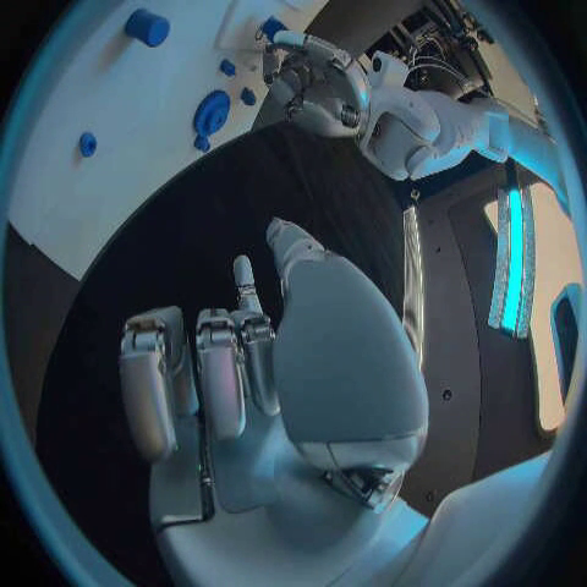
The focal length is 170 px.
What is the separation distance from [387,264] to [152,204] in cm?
164.5

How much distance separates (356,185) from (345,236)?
611 millimetres

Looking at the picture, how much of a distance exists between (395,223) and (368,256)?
1095 mm

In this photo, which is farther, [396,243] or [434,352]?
[396,243]

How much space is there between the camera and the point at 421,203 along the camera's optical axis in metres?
1.942

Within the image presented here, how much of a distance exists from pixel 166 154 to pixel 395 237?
2.135 metres

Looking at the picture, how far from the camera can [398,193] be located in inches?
84.88

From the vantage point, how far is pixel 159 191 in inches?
7.54

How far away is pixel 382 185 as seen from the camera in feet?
5.941

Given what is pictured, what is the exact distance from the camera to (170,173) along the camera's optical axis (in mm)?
188

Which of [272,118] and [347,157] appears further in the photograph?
[347,157]

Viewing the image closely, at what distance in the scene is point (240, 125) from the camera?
25.4 centimetres

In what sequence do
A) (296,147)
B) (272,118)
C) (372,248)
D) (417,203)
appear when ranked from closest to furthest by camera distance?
1. (272,118)
2. (296,147)
3. (372,248)
4. (417,203)

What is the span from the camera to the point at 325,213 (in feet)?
3.132

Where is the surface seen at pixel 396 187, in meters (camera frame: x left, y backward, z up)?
(-1.723, -2.111, 1.357)

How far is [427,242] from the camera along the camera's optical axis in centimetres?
159.4

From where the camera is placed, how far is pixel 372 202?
4.757 feet

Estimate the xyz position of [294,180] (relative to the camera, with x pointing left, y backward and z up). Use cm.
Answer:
(-2.6, -84.3, 50.6)

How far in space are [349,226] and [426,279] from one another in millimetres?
1134

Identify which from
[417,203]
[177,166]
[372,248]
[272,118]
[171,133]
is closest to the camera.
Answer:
[171,133]

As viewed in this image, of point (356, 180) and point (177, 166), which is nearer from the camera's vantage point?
point (177, 166)

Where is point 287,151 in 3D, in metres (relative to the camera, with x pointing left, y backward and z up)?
(0.009, -0.859, 0.689)

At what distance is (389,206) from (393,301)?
1122mm
